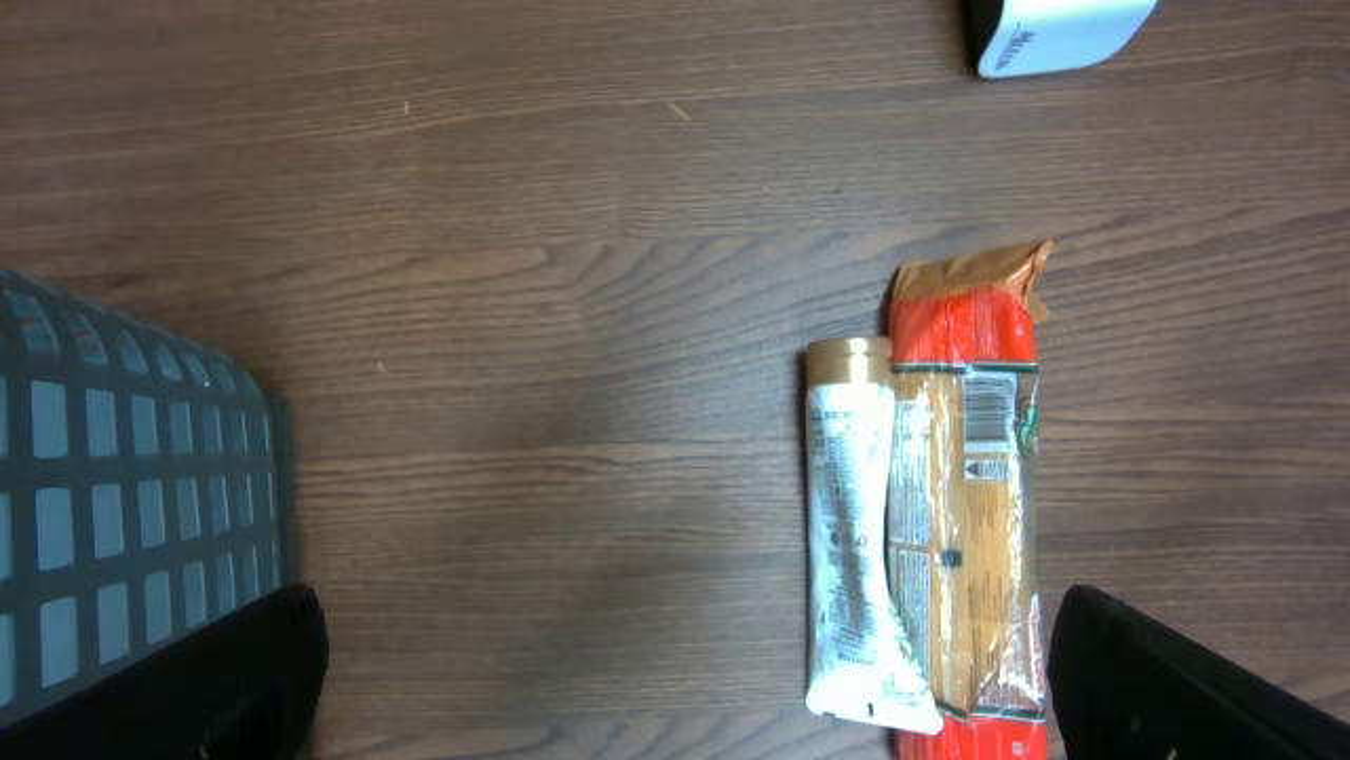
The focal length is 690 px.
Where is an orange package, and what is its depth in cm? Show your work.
Location: (967, 309)
Edge pixels: (891, 499), (1030, 501)
Span in the image = √((1030 - 891)² + (501 - 499)²) = 139 px
Physical span ≈ 7.1 cm
Distance = focal length × physical span / span in the image = 690 × 7.1 / 139 = 35.2 cm
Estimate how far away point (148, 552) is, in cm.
26.7
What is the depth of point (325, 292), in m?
0.424
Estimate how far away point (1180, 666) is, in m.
0.069
